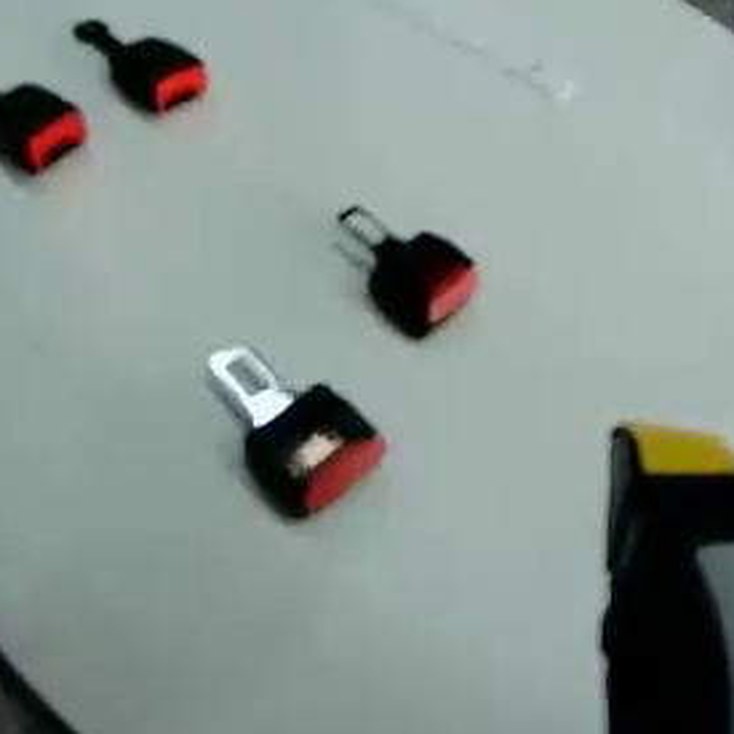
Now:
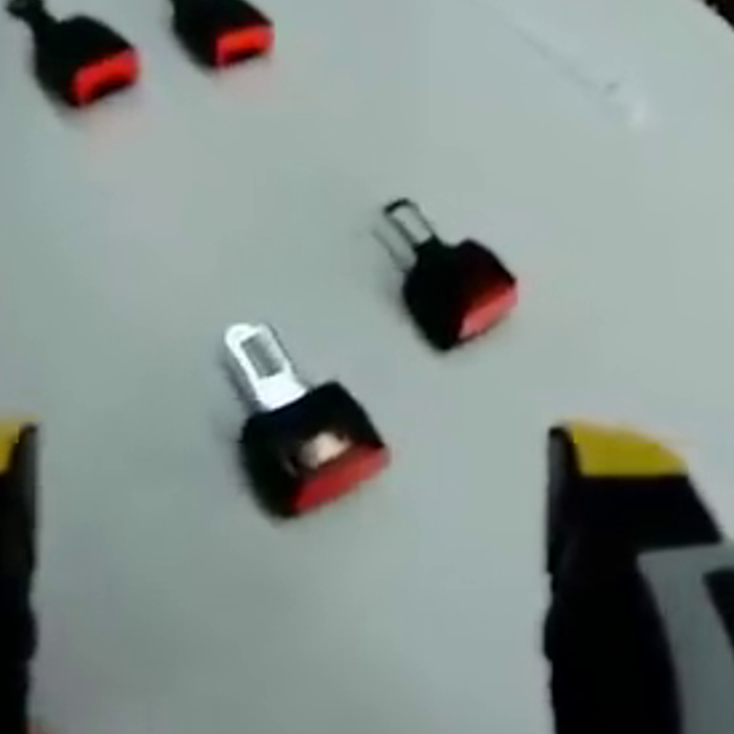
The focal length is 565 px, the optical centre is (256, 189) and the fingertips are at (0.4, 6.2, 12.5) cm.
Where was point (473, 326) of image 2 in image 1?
[441, 311]
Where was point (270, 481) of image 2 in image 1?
[279, 489]
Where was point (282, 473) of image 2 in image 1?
[288, 479]
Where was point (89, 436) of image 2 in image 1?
[86, 467]
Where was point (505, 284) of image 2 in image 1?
[464, 268]
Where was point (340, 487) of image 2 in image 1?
[343, 482]
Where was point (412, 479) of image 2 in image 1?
[409, 464]
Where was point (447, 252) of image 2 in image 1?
[403, 248]
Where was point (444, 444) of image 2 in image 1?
[434, 426]
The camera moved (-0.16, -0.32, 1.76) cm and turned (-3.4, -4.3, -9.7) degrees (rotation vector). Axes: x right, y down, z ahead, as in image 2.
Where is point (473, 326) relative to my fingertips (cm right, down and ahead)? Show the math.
In image 1: (441, 311)
Lens distortion: too large to triangulate
Depth by eye ≈ 26.6 cm
Right of the camera ≈ 11.0 cm
Down from the camera ≈ 7.0 cm
From the fingertips = (right, down, depth) - fingertips = (11.0, 7.0, 26.6) - (0.4, 6.2, 12.5) = (10.6, 0.8, 14.1) cm
Between the fingers? no
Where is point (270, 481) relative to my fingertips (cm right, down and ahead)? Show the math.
In image 1: (279, 489)
Lens distortion: noticeable, but triangulation still works here
Without the rotation = (279, 489) rotated by (3.4, 4.3, 9.7) degrees = (273, 451)
Shift in y = 451 - 481 = -30 px
Pixels from centre = 451 - 189 = 262 px
Depth = (focal length · move down - pixels from centre · move ahead) / shift = (565 · (-0.32) - 262 · 1.76) / (-30) = (-180.8 - 461.12) / (-30) = -641.92 / (-30) = 21.4 cm
Right of the camera ≈ 0.6 cm
Down from the camera ≈ 12.2 cm
From the fingertips = (right, down, depth) - fingertips = (0.6, 12.2, 21.4) - (0.4, 6.2, 12.5) = (0.2, 6.0, 8.9) cm
Between the fingers? no
